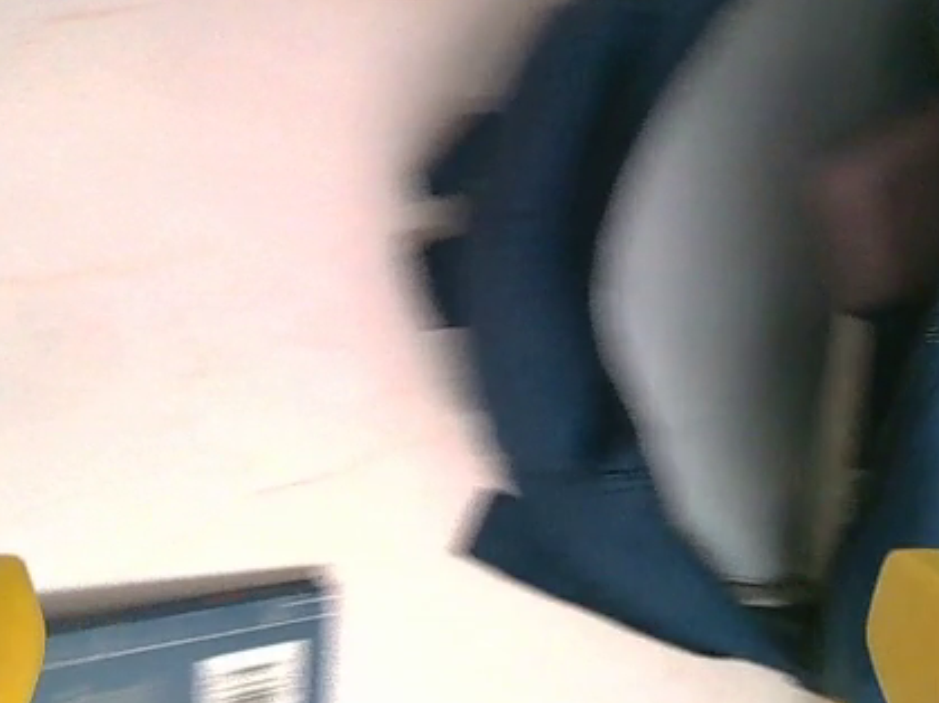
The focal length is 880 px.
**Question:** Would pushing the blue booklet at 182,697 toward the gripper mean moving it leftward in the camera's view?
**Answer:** no

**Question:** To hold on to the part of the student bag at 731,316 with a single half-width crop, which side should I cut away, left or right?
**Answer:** left

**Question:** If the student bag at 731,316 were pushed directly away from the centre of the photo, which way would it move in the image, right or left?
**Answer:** right

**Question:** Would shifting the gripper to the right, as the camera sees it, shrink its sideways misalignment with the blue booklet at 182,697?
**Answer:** no

